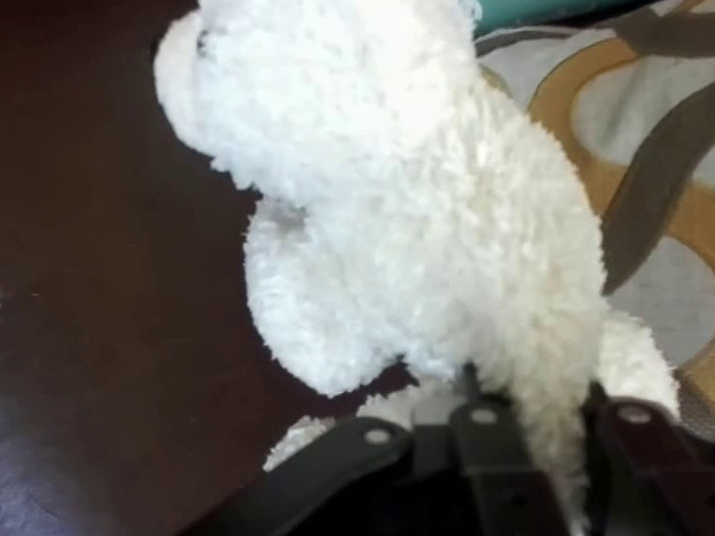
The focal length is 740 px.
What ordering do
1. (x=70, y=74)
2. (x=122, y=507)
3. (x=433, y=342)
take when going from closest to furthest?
(x=433, y=342) → (x=122, y=507) → (x=70, y=74)

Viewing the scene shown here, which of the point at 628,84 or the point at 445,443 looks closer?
the point at 445,443

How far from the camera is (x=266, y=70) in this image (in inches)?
5.90

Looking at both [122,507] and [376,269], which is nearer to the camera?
[376,269]

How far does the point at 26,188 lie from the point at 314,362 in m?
0.255

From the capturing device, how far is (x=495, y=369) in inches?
5.64

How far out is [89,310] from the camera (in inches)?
14.32

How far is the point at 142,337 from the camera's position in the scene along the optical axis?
1.197 ft

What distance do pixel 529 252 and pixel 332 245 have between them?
0.138ft

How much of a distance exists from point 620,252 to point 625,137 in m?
0.043

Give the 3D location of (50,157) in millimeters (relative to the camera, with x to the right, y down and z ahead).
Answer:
(-151, -54, 375)

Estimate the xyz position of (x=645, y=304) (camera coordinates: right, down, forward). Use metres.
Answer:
(0.104, 0.013, 0.267)

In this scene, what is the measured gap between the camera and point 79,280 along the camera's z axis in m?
0.365

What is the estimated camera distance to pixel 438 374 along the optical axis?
154 millimetres

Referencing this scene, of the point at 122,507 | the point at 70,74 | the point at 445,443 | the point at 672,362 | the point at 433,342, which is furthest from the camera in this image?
the point at 70,74

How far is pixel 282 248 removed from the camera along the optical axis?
17.4 centimetres

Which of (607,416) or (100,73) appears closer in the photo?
(607,416)

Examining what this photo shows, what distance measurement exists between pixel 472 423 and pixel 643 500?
31mm

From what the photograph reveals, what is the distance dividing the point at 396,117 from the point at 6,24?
31.7cm

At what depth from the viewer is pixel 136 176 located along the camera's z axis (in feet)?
1.239

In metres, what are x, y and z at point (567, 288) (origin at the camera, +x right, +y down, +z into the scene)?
(0.042, 0.004, 0.147)

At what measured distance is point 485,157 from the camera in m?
0.151

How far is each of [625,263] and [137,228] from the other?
9.09 inches
